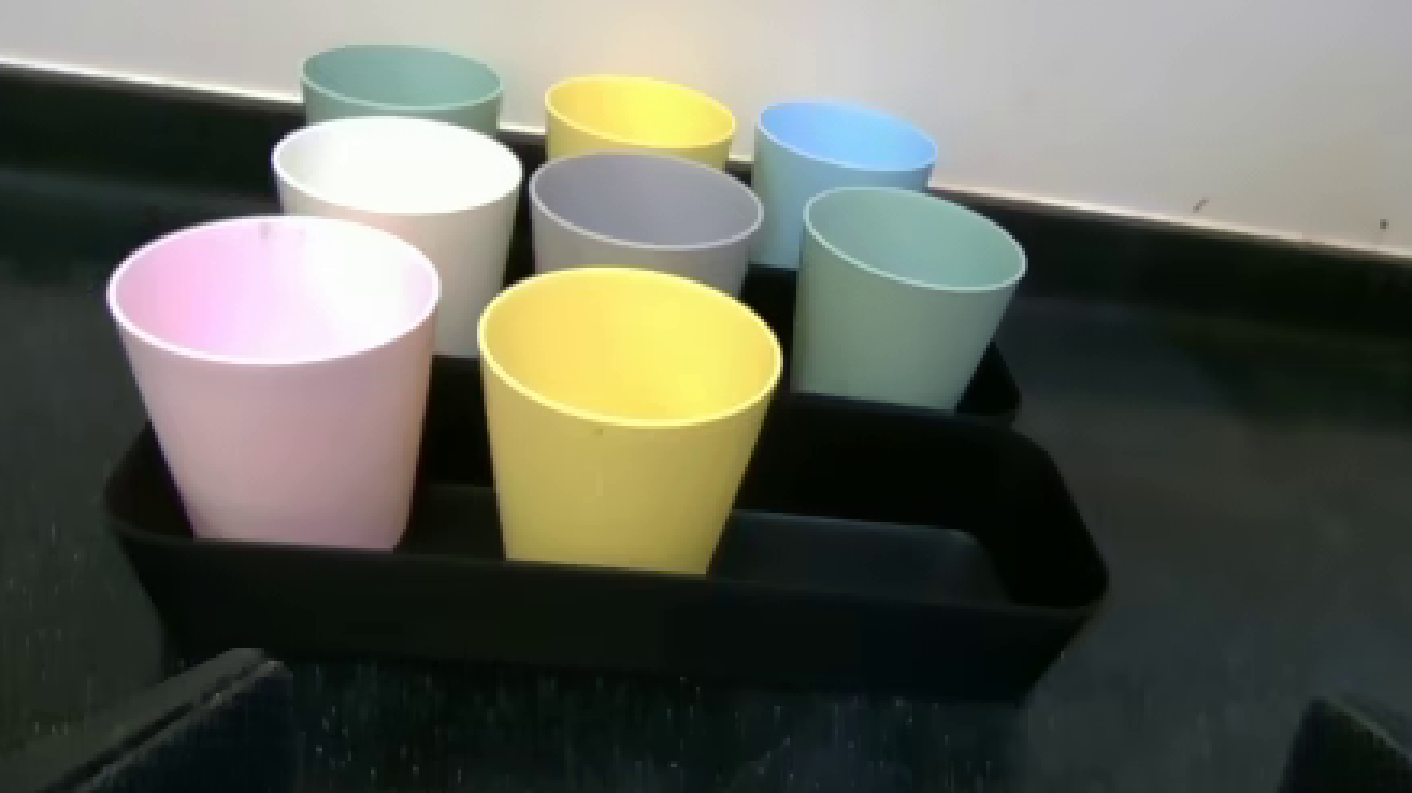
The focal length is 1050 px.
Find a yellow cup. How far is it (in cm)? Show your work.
Pixel: (633, 359)
Endpoints: (612, 566), (636, 267)
Apparent span = √((636 - 612)² + (566 - 267)²) = 300 px
Physical span ≈ 8.3 cm
Depth = focal length × physical span / apparent span = 1050 × 8.3 / 300 = 29.1 cm
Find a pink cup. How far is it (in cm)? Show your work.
Pixel: (275, 304)
Endpoints: (255, 540), (278, 218)
Apparent span = √((278 - 255)² + (540 - 218)²) = 323 px
Physical span ≈ 8.7 cm
Depth = focal length × physical span / apparent span = 1050 × 8.7 / 323 = 28.3 cm
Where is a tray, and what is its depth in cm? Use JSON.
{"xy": [920, 520], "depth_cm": 36.1}
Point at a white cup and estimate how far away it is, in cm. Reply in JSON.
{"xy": [417, 175], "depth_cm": 35.8}
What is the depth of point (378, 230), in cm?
28.4
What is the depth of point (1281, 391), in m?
0.53
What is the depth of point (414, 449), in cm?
29.3
